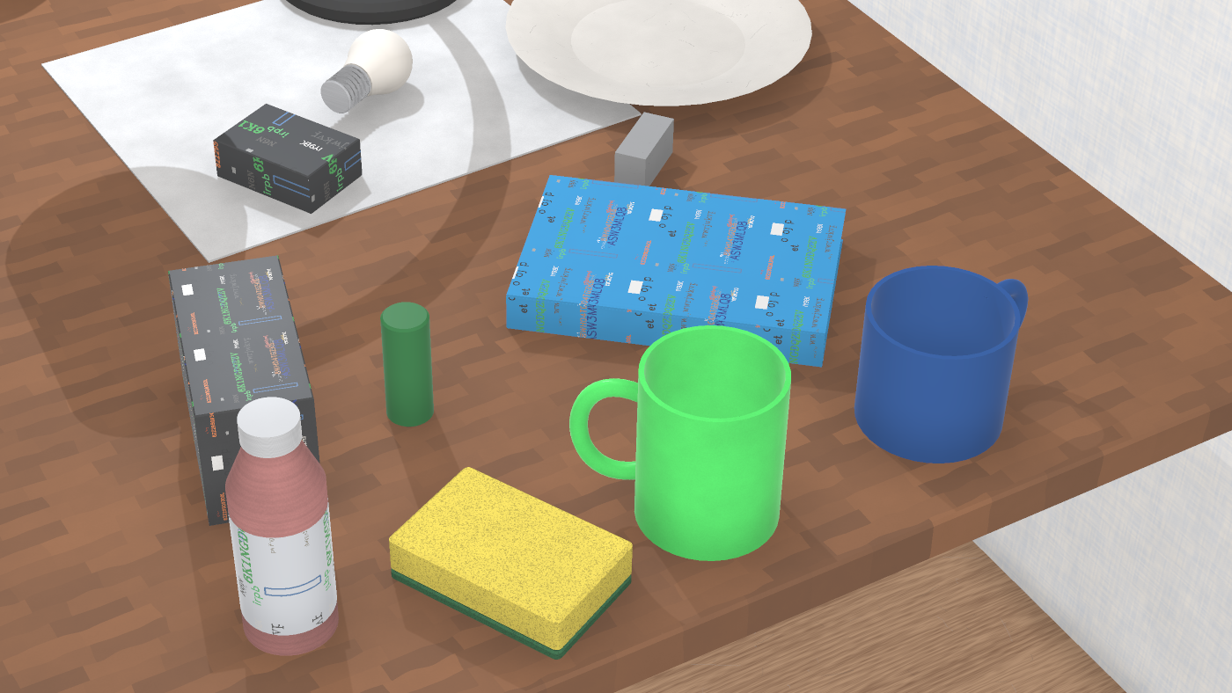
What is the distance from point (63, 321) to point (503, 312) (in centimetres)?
26.8

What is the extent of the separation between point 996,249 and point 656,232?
8.75 inches

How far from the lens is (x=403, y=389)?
121.9cm

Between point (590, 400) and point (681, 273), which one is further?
point (681, 273)

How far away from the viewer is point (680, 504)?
3.725 feet

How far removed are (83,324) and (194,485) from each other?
17.0cm

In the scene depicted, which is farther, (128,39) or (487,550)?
(128,39)

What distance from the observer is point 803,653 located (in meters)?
1.93

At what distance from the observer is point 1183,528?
1.76 m

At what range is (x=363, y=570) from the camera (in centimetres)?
114.6

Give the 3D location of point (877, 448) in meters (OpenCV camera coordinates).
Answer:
(0.150, 0.058, 1.231)

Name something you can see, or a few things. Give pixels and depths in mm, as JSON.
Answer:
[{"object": "sponge", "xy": [511, 562], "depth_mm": 1111}, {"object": "box", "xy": [236, 360], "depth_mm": 1158}]

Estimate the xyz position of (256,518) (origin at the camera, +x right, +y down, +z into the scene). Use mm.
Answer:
(-174, 83, 1039)

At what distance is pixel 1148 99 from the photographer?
1.63 metres

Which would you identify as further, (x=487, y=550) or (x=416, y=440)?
(x=416, y=440)

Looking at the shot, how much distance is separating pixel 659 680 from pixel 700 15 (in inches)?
24.52

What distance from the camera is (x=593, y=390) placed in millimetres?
1140

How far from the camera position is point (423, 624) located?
1.12 m
